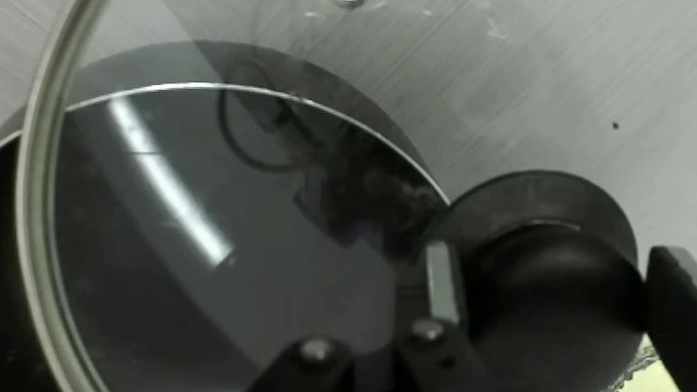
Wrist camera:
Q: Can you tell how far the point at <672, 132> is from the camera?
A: 43.7cm
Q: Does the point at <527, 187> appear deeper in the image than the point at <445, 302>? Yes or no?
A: Yes
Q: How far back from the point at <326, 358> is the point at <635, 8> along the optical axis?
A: 28.5cm
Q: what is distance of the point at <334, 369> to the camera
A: 11.3cm
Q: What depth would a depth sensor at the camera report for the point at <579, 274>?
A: 15.4cm
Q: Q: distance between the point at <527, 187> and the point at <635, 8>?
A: 27.9cm
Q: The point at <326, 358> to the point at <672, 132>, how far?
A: 38.7cm
